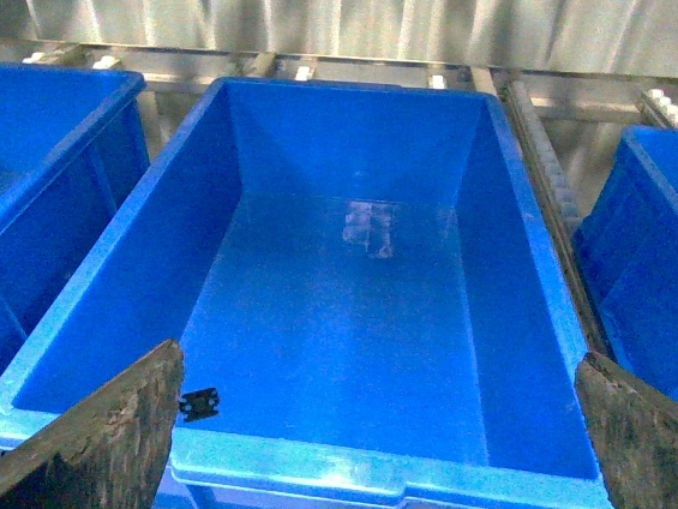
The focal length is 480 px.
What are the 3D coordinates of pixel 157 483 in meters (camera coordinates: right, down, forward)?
(-0.035, 0.044, 0.091)

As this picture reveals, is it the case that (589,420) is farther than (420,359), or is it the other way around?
(420,359)

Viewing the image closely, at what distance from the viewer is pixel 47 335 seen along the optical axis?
0.29 meters

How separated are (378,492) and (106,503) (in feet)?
0.57

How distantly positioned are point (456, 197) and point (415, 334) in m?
0.26

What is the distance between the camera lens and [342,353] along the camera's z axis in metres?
0.50

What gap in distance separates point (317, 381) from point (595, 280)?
0.35 m

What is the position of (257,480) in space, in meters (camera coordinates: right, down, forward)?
(-0.039, 0.109, 0.230)

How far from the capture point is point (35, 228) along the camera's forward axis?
438mm

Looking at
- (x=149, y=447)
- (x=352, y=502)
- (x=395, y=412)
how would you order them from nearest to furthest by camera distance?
(x=149, y=447)
(x=352, y=502)
(x=395, y=412)

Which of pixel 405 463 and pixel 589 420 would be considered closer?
pixel 589 420

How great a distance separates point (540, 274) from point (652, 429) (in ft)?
0.98

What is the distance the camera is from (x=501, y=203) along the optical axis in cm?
50.1

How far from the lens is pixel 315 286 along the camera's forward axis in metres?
0.58

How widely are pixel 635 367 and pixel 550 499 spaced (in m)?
0.31

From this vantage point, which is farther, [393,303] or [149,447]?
[393,303]

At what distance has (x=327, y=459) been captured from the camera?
233 mm

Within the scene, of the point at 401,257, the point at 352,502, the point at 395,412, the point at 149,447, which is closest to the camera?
the point at 149,447

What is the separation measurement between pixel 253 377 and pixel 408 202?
0.37 meters

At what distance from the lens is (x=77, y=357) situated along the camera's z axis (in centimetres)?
31.6

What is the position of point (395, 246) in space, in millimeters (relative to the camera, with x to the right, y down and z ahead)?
(76, -11, 646)

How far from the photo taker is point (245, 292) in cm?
56.6

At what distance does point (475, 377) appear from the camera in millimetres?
484
